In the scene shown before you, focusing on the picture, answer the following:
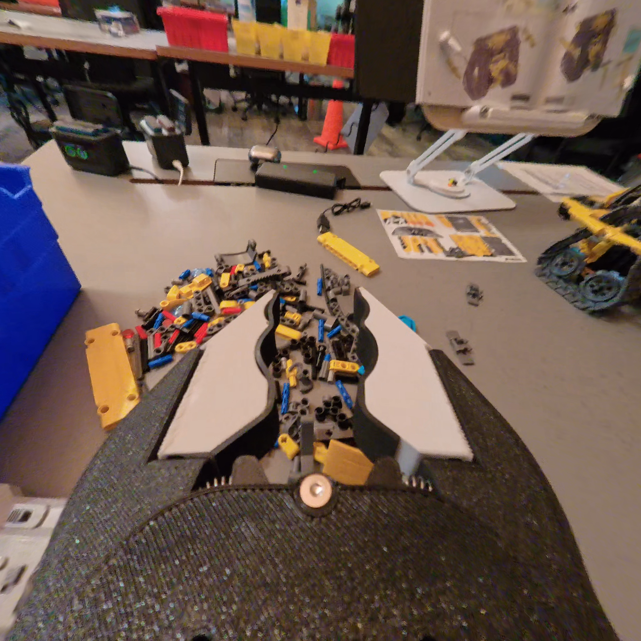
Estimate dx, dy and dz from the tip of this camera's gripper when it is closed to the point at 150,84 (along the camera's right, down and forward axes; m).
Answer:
(-0.906, -1.243, 1.283)

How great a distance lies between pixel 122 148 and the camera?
0.401 m

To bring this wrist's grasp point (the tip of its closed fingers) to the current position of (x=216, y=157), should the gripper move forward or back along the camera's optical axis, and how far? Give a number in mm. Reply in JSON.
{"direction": "forward", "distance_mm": 347}

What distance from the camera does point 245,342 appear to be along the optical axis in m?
0.096

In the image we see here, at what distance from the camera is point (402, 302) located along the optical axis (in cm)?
29.2

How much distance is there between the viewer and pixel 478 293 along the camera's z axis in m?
0.307

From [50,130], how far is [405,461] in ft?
1.886

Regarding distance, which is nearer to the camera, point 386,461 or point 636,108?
point 386,461

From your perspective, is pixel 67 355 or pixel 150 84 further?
pixel 150 84

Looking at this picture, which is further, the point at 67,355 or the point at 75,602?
the point at 67,355

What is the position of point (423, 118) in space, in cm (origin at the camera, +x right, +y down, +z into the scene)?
(154.5, -302.2, 402.0)

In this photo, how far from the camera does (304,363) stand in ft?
0.743

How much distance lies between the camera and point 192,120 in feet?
9.638

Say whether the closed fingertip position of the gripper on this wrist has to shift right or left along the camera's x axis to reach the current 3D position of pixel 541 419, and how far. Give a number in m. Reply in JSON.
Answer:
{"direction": "right", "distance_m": 0.179}

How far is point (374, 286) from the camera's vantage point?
0.305 meters

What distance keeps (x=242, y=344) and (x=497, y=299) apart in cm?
32.1

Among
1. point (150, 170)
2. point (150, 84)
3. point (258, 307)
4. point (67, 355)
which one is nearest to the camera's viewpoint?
point (258, 307)

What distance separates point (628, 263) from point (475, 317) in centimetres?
19.5

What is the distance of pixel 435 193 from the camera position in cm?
49.4

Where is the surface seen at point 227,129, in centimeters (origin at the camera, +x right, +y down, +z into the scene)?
(-100.2, -206.0, 289.9)

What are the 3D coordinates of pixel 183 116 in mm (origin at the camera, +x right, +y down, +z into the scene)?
(-216, -323, 426)

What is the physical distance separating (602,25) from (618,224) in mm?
264

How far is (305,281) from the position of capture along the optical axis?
0.292m

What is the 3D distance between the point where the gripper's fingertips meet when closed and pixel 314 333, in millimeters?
101

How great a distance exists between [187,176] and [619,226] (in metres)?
0.572

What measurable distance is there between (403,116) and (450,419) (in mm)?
4990

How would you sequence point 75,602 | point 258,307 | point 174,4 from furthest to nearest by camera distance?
point 174,4 → point 258,307 → point 75,602
